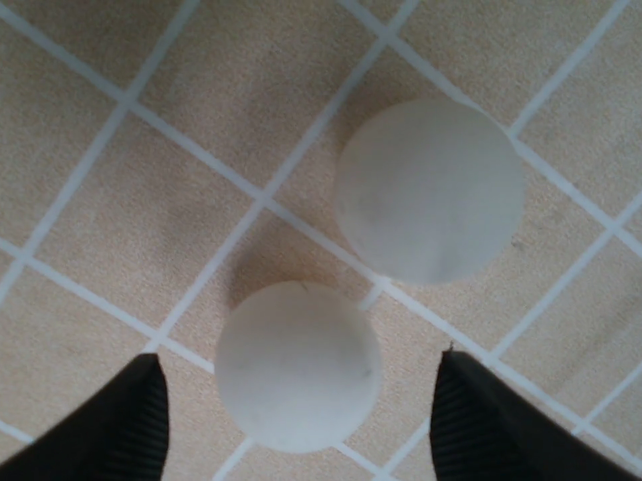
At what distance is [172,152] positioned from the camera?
0.469 ft

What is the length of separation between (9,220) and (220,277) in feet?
0.17

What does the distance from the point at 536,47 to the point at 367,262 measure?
6.5cm

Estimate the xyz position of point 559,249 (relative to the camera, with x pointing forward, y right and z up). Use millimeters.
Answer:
(162, 62, -2)

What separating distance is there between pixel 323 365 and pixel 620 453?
0.11 meters

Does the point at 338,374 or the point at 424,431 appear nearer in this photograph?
the point at 338,374

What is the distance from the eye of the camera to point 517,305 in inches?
6.53

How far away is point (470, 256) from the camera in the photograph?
122mm

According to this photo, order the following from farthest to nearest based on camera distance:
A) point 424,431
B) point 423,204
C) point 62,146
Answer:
1. point 424,431
2. point 62,146
3. point 423,204

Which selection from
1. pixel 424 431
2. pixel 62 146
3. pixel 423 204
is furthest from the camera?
pixel 424 431

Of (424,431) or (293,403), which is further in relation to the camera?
(424,431)

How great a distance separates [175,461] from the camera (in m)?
0.17

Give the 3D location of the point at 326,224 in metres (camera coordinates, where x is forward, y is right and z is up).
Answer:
(0.153, 0.001, 0.004)

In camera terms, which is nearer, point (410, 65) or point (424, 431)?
point (410, 65)

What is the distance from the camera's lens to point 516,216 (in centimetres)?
12.4

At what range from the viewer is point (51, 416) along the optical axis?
0.532ft

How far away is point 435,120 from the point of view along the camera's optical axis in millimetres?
123

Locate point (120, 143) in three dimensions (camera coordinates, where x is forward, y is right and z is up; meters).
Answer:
(0.141, -0.047, 0.023)

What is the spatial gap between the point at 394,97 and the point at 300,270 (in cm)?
4.9

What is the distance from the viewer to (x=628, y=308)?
170 millimetres

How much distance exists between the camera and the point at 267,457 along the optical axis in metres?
0.17

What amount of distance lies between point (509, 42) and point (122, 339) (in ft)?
0.40
